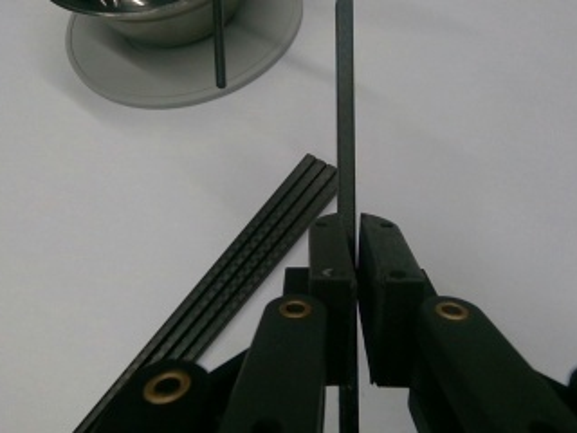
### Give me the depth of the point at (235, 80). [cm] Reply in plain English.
From the viewpoint of this photo, the point at (235, 80) is 23.6 cm away.

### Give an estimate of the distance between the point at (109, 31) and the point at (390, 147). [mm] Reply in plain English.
Measured point to point, the point at (109, 31) and the point at (390, 147) are 202 mm apart.

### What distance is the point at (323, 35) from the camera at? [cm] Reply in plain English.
The range from the camera to the point at (323, 35) is 25.0 cm.

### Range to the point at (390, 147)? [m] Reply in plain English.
Measured from the camera, the point at (390, 147) is 0.208 m away.

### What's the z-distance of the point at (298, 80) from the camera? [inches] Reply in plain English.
The camera is separated from the point at (298, 80) by 9.3 in.

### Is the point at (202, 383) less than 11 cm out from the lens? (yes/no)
Yes.

